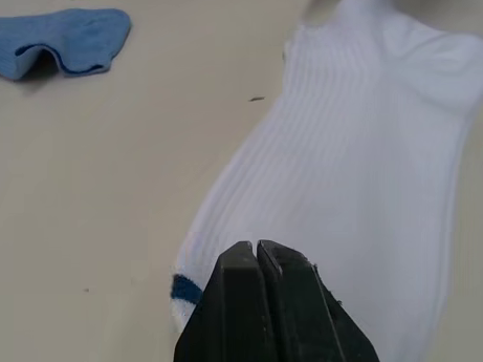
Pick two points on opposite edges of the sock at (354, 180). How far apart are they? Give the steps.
Physical size ≈ 8.4 cm
Edge pixels: (244, 143), (453, 213)
Size in pixels = √((453 − 244)² + (213 − 143)²) = 220 px
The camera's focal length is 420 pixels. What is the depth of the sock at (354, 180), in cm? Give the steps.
Distance = focal length × physical size ÷ size in pixels = 420 × 8.4 ÷ 220 = 16.0 cm
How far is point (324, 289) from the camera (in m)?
0.073
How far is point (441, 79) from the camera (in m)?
0.185
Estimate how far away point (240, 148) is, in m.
0.177
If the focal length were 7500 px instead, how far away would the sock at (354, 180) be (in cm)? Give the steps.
Distance = focal length × physical size ÷ size in pixels = 7500 × 8.4 ÷ 220 = 286.4 cm
